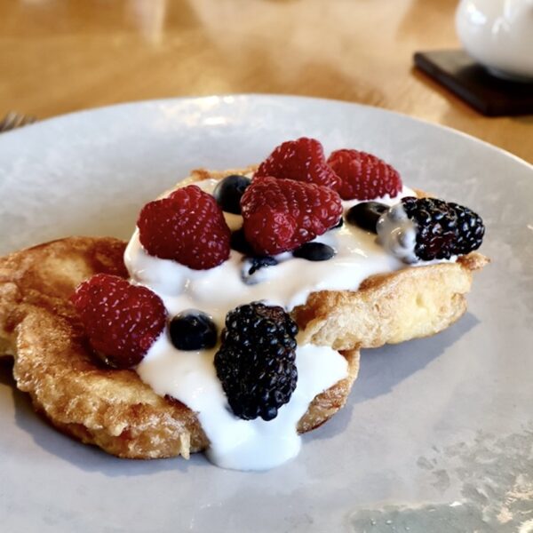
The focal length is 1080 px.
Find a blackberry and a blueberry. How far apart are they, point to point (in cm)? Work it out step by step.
Blackberry: pixel (258, 360), depth ≈ 25.3 cm
Blueberry: pixel (193, 330), depth ≈ 26.6 cm
Gap in the image plane ≈ 1.7 cm
Depth gap = 26.6 - 25.3 = 1.3 cm
Straight-line distance = √(gap in the image plane² + depth gap²) = √(1.7² + 1.3²) = 2.1 cm
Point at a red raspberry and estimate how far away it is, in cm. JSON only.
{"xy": [287, 213], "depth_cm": 27.8}
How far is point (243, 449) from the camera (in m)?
0.261
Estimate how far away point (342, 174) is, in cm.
30.9
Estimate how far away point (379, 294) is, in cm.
27.6
